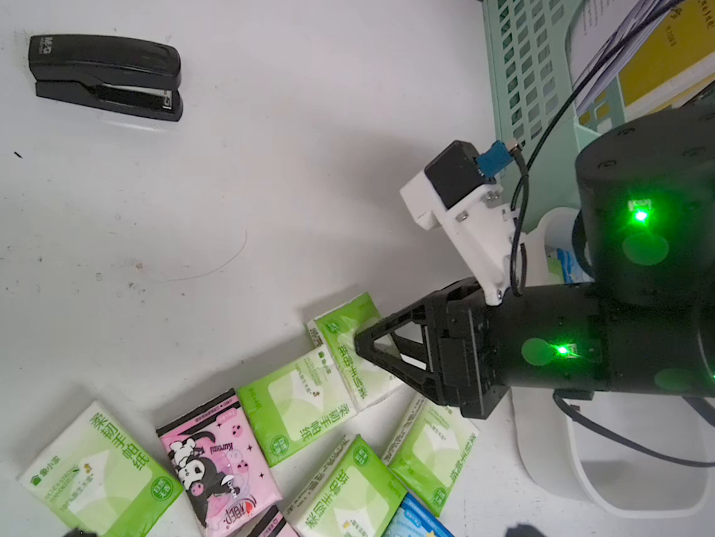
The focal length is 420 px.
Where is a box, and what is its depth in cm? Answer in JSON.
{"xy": [342, 510], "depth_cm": 27.9}
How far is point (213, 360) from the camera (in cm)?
30.6
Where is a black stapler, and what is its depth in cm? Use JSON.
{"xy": [120, 74], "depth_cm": 30.5}
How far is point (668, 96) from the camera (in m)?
0.445
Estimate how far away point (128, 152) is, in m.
0.328
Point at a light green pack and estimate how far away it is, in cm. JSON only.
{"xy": [99, 481], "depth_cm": 23.9}
